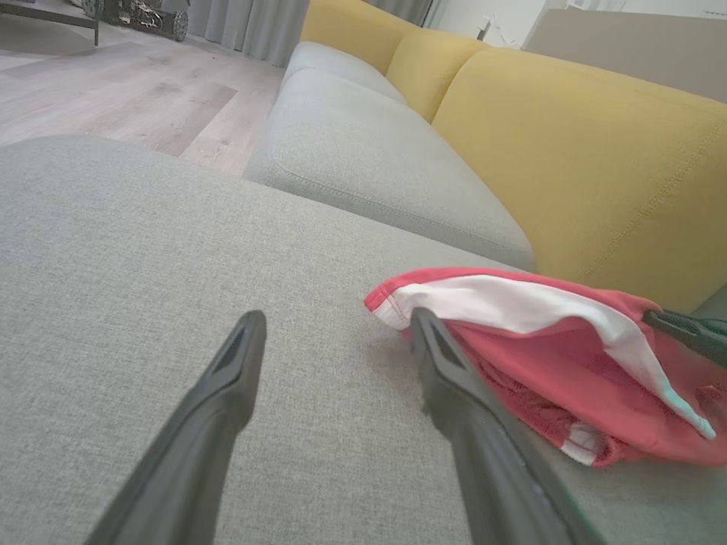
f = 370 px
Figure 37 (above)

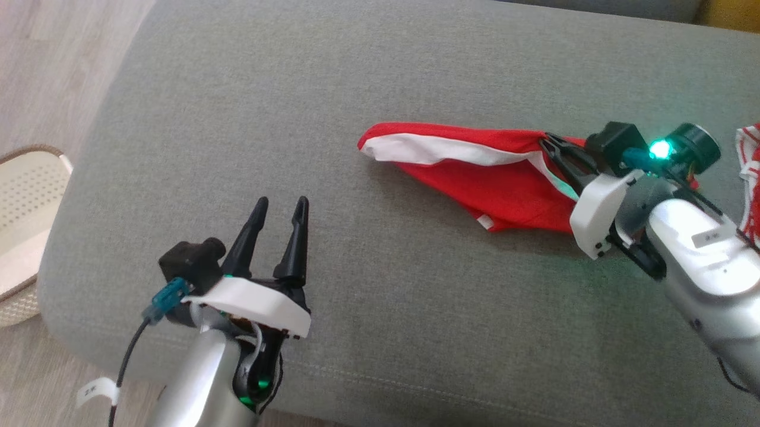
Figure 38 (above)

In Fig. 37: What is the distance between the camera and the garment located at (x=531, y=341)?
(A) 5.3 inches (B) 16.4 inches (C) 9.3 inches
(C) 9.3 inches
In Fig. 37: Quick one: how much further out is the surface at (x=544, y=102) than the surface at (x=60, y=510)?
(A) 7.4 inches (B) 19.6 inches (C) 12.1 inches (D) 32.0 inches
(D) 32.0 inches
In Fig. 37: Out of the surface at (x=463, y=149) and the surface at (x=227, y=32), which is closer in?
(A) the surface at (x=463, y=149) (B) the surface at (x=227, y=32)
(A) the surface at (x=463, y=149)
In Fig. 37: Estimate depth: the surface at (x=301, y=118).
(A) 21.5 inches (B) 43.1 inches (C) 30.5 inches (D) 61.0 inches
(C) 30.5 inches
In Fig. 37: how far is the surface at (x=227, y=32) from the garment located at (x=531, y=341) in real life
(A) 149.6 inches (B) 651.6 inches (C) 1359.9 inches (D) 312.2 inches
(A) 149.6 inches
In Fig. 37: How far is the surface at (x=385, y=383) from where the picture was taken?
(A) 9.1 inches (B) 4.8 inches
(A) 9.1 inches
